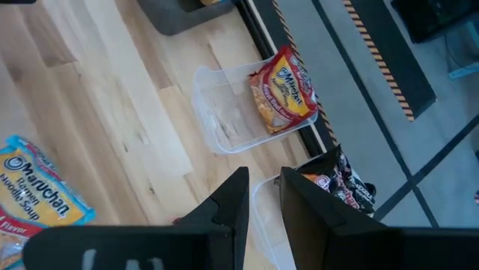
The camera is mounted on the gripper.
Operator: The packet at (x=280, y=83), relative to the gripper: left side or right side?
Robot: Should be right.
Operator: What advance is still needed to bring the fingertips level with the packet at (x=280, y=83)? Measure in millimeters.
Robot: Around 327 mm to go.
